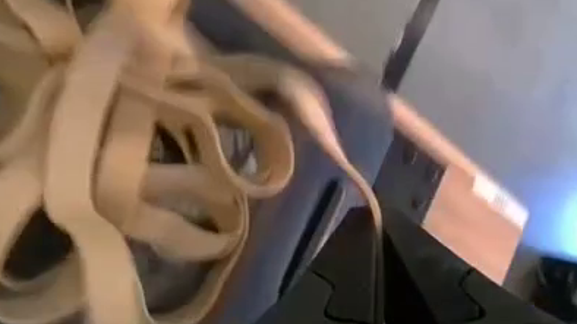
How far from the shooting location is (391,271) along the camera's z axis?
3.33 inches

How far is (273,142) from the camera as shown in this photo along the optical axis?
20.9cm

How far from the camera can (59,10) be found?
166mm

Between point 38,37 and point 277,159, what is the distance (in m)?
0.10

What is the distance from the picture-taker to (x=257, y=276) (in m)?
0.23

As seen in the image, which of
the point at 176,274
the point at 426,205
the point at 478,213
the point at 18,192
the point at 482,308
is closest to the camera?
the point at 482,308

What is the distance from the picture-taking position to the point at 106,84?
163 mm

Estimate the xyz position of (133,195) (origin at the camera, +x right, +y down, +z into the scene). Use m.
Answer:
(-0.055, 0.012, 0.176)

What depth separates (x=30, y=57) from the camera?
0.549ft

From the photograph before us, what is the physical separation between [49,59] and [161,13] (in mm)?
41

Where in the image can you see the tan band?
[314, 118]

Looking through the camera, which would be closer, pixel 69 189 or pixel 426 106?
pixel 69 189

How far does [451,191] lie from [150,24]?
231 mm

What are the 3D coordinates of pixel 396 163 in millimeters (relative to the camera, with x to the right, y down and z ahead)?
(62, 1, 268)

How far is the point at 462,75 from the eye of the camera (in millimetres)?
1431

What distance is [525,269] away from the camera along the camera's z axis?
1.60m

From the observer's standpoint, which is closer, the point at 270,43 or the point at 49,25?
the point at 49,25

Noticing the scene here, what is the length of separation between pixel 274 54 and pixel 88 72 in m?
0.10
